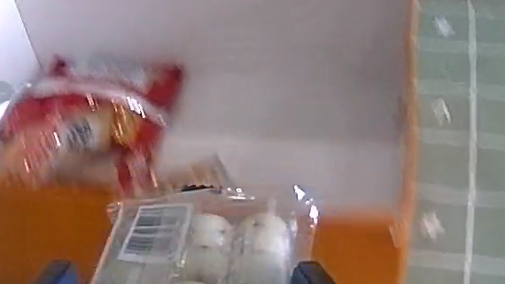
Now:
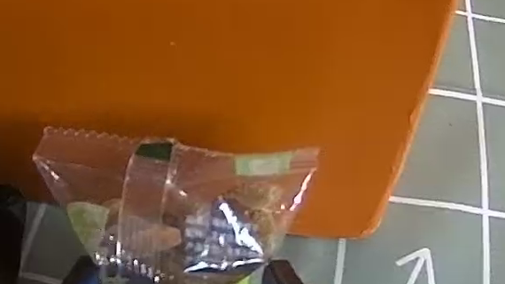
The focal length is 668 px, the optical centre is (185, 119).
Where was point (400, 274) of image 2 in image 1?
out of view
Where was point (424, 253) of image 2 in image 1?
out of view
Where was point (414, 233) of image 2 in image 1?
out of view
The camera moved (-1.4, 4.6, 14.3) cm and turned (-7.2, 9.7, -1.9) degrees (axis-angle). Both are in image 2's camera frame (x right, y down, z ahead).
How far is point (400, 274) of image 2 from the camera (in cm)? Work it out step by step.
Match in image 1: out of view, so can't triangulate
Depth: about 19.0 cm
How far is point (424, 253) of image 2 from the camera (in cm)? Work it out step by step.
Match in image 1: out of view, so can't triangulate
Depth: about 19.4 cm
